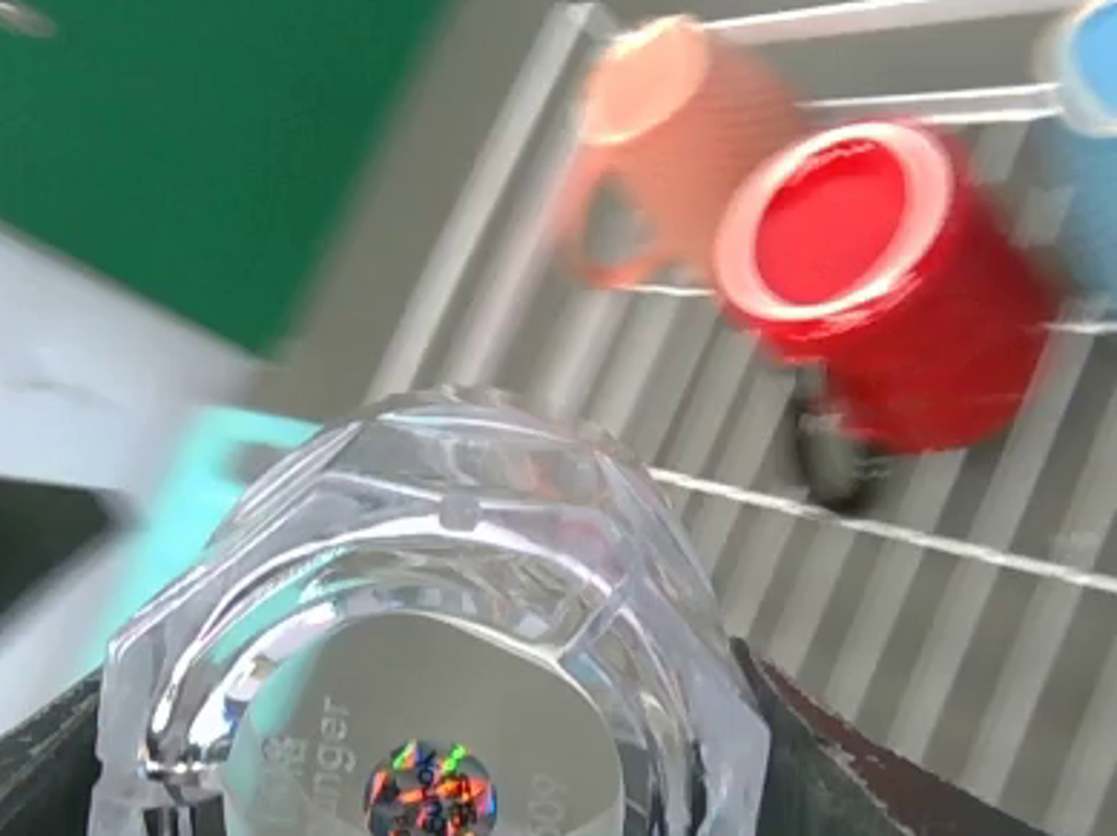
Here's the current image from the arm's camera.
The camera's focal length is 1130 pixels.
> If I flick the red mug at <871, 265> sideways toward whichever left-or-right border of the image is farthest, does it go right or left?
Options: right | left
left
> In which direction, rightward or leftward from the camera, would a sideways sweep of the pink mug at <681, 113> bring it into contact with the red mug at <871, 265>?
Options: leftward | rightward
rightward
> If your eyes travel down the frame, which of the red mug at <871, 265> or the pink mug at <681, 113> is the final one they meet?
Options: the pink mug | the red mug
the red mug
